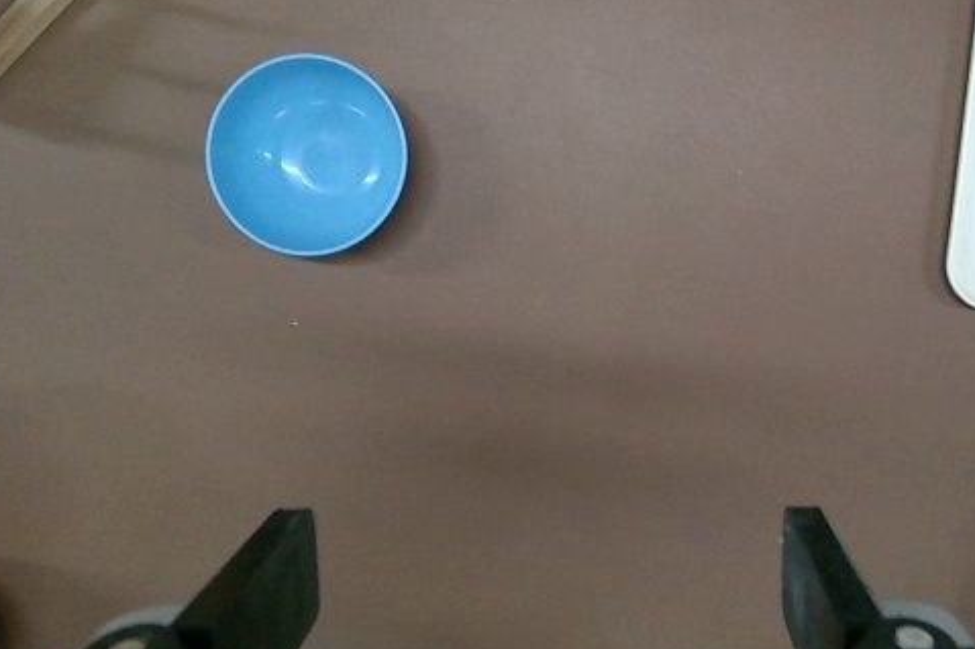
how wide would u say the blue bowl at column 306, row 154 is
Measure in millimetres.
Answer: 131 millimetres
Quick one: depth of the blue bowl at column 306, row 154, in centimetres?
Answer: I'd say 55.9 centimetres.
